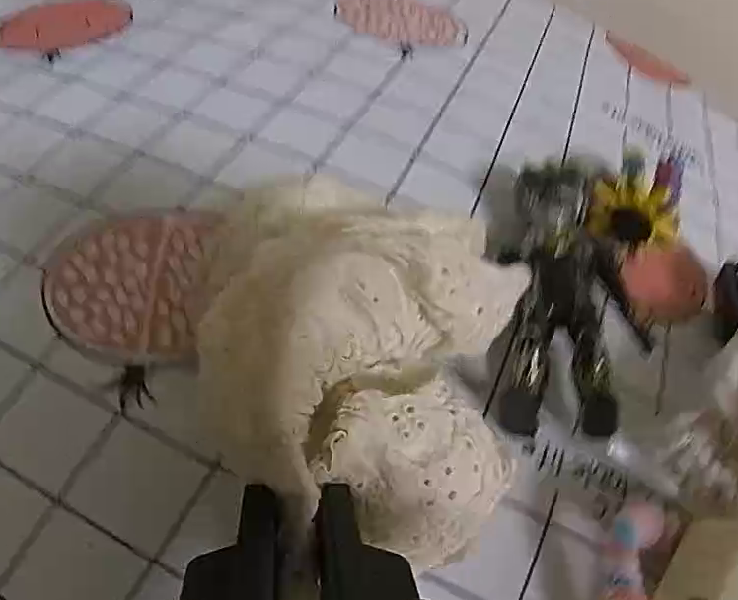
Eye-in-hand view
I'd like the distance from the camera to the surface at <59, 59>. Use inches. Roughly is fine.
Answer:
9
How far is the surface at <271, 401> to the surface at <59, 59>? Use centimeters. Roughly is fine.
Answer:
22
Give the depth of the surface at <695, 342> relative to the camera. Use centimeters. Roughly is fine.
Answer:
21
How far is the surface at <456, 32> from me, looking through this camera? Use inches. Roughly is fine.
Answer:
12
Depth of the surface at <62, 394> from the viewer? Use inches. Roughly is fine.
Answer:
6
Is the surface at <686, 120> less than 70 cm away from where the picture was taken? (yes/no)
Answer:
yes
